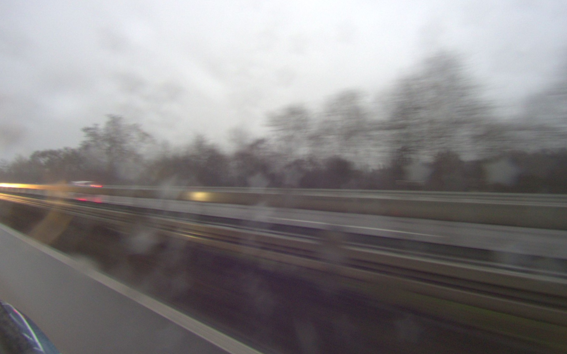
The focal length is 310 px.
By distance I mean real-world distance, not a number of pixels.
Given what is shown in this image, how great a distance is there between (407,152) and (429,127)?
2.07m

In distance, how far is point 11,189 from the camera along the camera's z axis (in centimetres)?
1625

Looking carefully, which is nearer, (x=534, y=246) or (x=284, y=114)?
(x=534, y=246)

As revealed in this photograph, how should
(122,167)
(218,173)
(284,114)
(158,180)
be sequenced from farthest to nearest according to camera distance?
(122,167), (158,180), (218,173), (284,114)

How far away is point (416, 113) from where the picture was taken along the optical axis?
2269 cm

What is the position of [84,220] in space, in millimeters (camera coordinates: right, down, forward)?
(-6921, 1478, 10852)

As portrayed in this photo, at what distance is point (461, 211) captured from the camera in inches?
108

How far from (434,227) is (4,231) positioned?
11.0 m

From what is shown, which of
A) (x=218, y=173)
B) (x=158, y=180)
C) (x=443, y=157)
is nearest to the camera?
(x=443, y=157)

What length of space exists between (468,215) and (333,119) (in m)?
21.4

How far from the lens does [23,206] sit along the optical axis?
1457 cm

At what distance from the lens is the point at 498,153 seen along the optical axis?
56.9 ft

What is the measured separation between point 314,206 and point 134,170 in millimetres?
45146

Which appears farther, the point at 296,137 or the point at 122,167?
the point at 122,167

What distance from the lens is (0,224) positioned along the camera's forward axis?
33.9 feet

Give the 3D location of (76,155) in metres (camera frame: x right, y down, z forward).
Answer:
(-37.10, -3.73, 55.77)

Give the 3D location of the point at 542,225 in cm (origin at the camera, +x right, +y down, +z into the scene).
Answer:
(203, 37, 249)

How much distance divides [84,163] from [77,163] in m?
2.13

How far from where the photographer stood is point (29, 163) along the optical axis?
7303cm

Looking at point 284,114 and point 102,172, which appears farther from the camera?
point 102,172

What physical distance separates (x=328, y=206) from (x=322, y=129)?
21.5 metres

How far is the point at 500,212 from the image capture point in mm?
2578

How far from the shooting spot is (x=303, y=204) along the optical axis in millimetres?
3869
